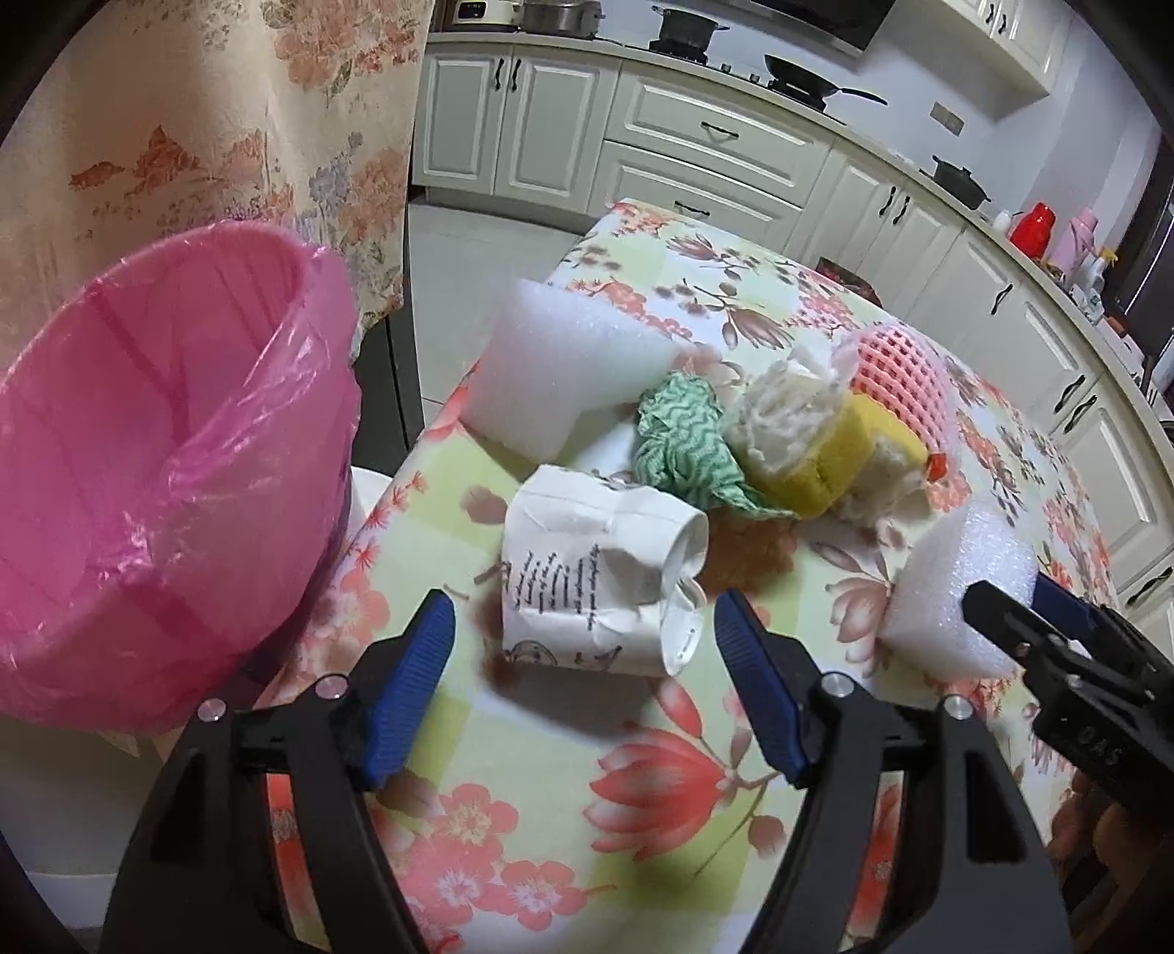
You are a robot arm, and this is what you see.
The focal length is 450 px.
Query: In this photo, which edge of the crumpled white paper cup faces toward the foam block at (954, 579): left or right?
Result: right
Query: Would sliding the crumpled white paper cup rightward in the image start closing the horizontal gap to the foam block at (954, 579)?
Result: yes
